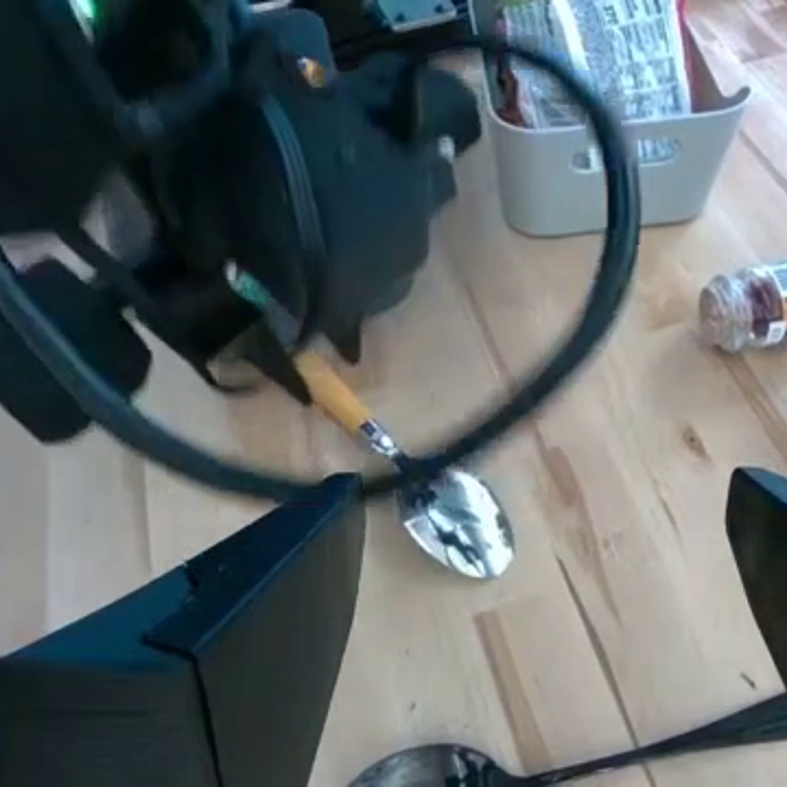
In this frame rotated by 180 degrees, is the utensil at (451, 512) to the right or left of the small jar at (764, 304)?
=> right
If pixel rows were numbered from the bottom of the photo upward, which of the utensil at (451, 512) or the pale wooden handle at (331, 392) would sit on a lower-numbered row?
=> the utensil
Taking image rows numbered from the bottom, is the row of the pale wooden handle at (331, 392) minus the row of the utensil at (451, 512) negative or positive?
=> positive
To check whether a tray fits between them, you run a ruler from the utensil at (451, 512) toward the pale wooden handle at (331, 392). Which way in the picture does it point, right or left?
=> left
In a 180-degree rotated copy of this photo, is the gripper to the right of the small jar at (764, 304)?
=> yes
